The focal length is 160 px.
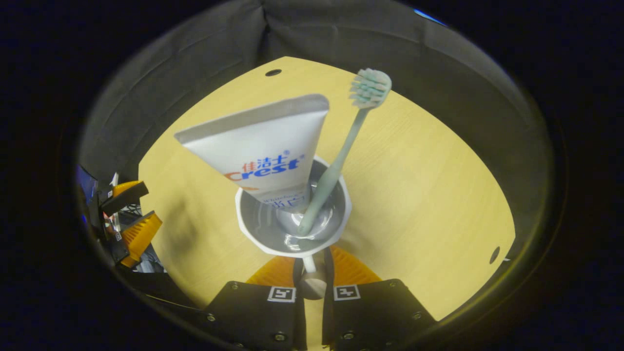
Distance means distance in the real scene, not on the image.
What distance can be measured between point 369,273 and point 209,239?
27.5 centimetres

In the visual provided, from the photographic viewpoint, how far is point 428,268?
162 mm

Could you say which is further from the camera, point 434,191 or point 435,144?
point 435,144

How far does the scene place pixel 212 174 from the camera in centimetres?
27.1

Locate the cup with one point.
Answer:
(253, 233)

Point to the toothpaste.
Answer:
[263,146]

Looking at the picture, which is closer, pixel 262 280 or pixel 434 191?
pixel 262 280

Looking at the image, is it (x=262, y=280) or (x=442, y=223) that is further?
(x=442, y=223)

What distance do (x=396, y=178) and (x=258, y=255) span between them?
0.262 meters

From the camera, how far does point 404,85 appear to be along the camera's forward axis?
0.305 meters

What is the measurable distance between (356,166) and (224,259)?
29.3cm

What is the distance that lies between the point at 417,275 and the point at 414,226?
3.90 inches

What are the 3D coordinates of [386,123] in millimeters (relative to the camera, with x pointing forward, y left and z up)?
(274, -151, 131)

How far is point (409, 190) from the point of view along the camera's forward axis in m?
0.220

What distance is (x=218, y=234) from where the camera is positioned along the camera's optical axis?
22.6 cm

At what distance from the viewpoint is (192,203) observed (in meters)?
0.255

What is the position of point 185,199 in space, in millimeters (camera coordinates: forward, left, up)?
(261, 288, -50)

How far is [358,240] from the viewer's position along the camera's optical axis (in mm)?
204

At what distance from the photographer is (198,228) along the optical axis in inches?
9.20
